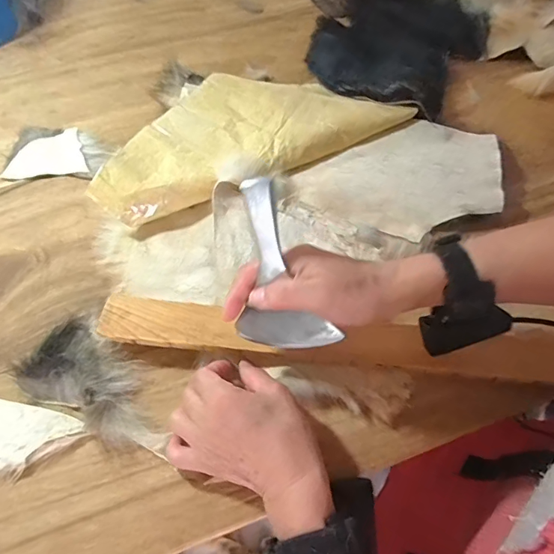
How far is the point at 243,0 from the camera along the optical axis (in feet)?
2.216

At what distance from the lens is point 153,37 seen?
0.645 meters

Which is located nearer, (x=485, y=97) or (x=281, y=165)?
(x=281, y=165)

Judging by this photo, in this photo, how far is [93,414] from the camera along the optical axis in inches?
16.02

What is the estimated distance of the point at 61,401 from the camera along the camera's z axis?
16.73 inches

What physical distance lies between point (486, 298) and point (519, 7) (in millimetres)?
479

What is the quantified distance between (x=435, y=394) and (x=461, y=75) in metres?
0.431

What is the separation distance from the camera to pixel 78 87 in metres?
0.602

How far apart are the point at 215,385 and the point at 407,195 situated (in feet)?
0.947

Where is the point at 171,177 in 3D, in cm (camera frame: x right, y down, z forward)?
(-10.9, -10.3, 47.6)

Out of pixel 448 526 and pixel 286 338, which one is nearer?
pixel 286 338

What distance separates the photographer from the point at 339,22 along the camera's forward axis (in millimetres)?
635

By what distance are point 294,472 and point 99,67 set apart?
0.573 m

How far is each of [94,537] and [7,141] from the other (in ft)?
1.505

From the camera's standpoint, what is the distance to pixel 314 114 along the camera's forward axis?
54.5cm

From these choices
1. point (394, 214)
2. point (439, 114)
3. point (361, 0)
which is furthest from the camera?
point (361, 0)

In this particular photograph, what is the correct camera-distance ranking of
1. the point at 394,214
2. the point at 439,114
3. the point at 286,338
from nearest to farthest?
the point at 286,338
the point at 394,214
the point at 439,114

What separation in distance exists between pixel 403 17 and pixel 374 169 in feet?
0.849

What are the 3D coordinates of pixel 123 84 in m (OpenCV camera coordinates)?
(-0.204, -0.255, 0.607)

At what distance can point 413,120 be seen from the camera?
0.561 metres

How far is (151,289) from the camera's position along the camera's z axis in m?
0.466

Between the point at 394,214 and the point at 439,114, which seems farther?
the point at 439,114

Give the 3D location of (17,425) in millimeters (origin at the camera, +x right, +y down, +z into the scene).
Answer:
(-232, 133, 410)
